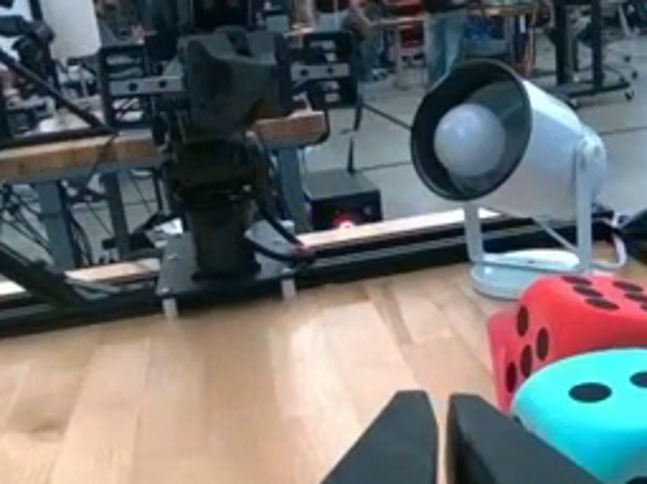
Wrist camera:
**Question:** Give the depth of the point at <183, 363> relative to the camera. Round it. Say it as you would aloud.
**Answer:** sixty-three centimetres

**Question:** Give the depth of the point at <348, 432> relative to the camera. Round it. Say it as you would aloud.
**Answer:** forty-nine centimetres

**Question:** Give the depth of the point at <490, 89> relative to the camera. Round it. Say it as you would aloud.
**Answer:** sixty-four centimetres

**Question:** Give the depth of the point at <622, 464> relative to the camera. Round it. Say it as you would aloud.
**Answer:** thirty centimetres

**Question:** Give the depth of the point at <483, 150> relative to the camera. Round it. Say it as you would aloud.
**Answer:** sixty-three centimetres

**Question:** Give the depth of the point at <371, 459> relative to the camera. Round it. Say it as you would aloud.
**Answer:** eight centimetres

